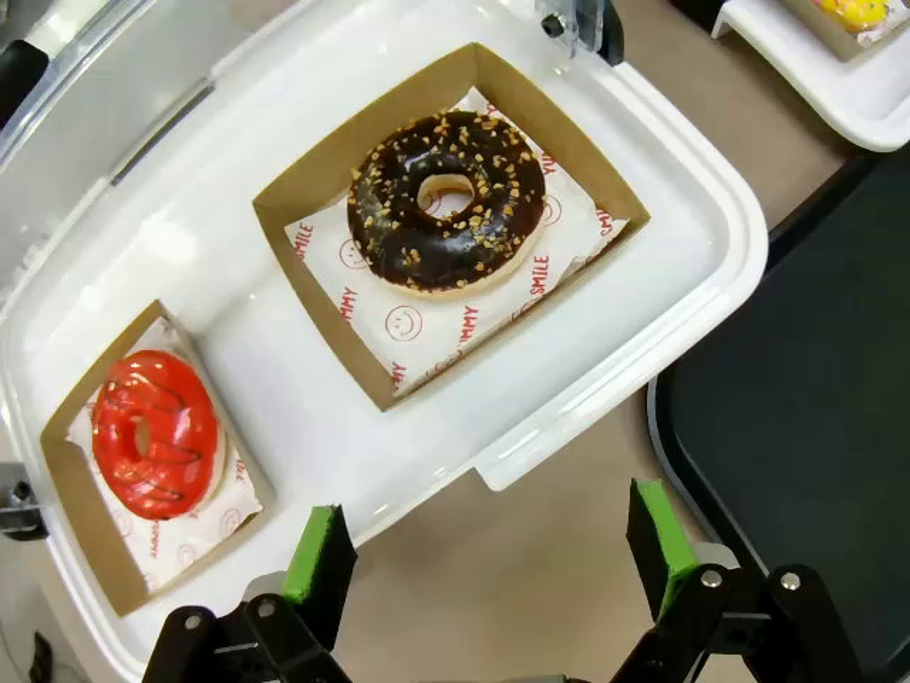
1. For a two-finger grasp, how wide is the nut-topped chocolate donut at (459, 150)? A rough figure will do. Use a full sentence.
The span of the nut-topped chocolate donut at (459, 150) from edge to edge is 90 mm.
2. How far does the nut-topped chocolate donut at (459, 150) sit from the white tray at (172, 235)? A rough figure will do. Use a full sentence.
The real-world distance between the white tray at (172, 235) and the nut-topped chocolate donut at (459, 150) is approximately 194 mm.
3. Estimate the distance from the camera to the red donut at (152, 416). A rough figure will do. Use a full sentence.
Seen from the camera, the red donut at (152, 416) lies at a depth of 232 mm.
4. What's the depth to the white tray at (172, 235)? A rough figure will do. Use a full sentence.
From where the picture was taken, the white tray at (172, 235) is about 288 mm away.
5. Depth reading at the nut-topped chocolate donut at (459, 150)? A rough figure will do. Use a full sentence.
The photo places the nut-topped chocolate donut at (459, 150) at a depth of 222 mm.
